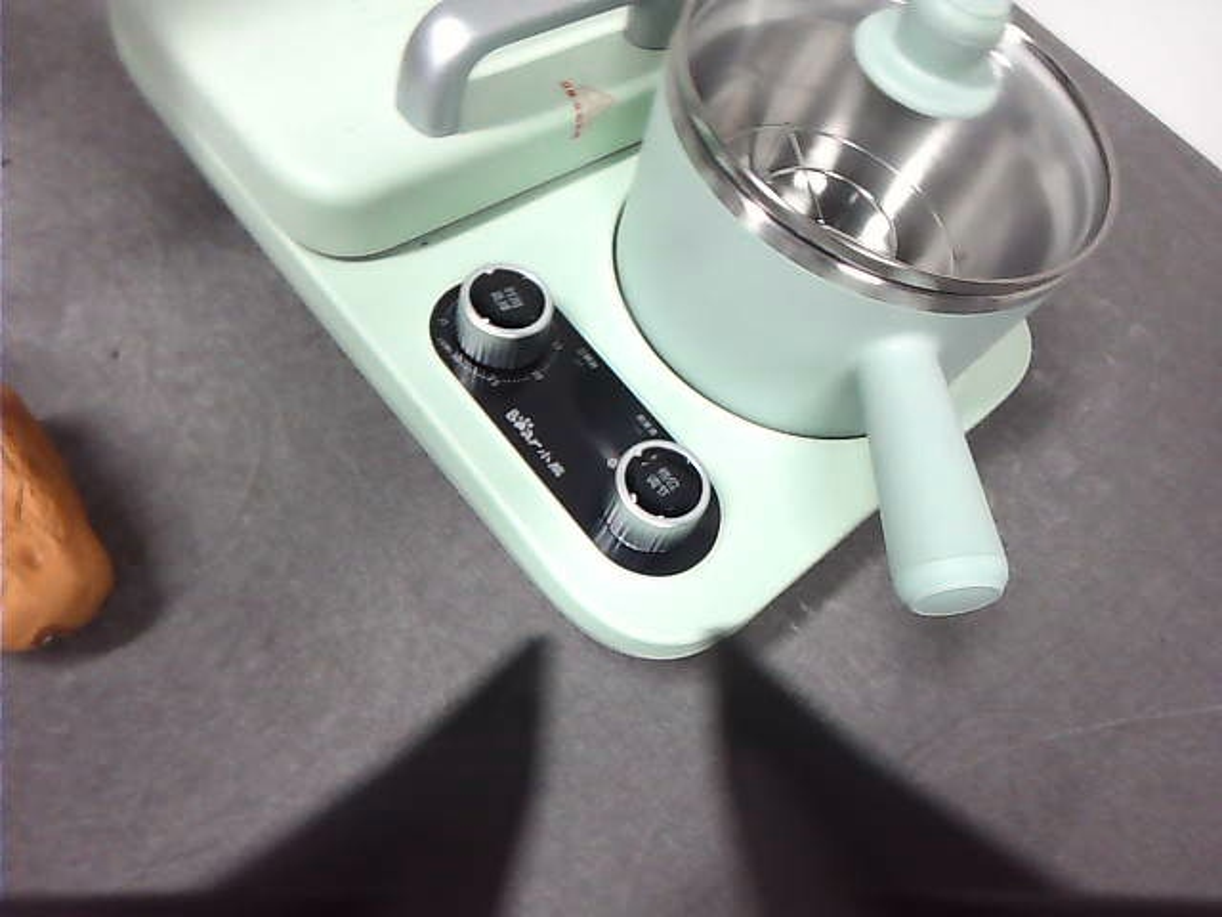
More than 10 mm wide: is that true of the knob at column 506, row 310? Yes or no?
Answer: Yes
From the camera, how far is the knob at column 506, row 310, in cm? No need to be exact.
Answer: About 30 cm
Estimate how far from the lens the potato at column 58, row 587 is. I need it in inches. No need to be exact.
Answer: About 10 in
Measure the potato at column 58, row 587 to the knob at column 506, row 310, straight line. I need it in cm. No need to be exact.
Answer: About 16 cm
